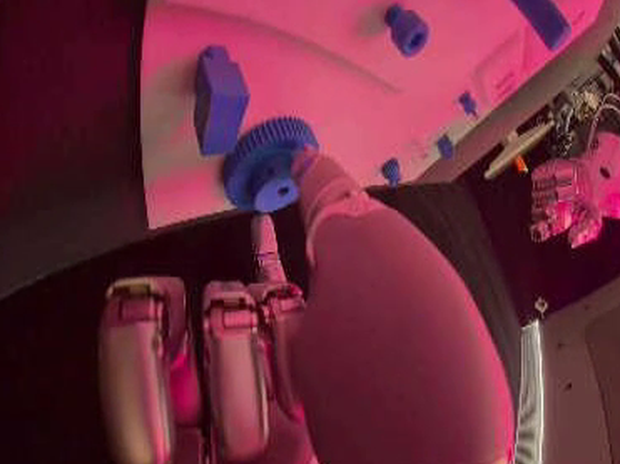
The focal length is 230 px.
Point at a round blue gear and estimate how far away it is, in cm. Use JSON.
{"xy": [256, 176], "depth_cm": 11.3}
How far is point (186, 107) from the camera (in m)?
0.07
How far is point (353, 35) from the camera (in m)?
0.07
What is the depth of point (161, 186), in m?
0.09
